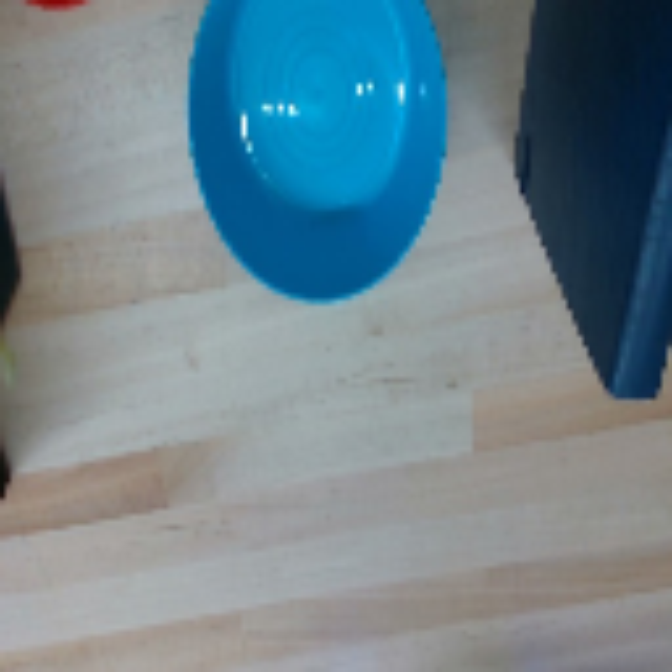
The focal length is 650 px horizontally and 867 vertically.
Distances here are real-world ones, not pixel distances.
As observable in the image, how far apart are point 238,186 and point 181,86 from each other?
5.4 centimetres

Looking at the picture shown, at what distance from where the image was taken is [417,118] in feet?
1.245

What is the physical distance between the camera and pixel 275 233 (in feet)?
1.278

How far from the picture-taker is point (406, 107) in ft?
1.257

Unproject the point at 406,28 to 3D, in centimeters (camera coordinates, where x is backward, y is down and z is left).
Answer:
(-37.1, -13.0, -4.0)

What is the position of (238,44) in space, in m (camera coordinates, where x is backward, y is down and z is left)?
(-0.374, -0.124, 0.056)

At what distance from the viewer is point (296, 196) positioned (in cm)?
40.0

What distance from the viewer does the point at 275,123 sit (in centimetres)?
38.7

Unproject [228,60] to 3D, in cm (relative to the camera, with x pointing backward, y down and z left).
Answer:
(-37.3, -11.7, 6.2)

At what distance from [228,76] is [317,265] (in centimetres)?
9.6

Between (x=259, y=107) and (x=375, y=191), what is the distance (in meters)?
0.078

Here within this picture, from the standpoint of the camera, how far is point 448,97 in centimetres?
38.0

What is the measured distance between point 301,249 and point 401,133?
0.079 m

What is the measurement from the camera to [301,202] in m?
0.402

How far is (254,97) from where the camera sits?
383 millimetres

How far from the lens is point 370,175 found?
0.394 meters
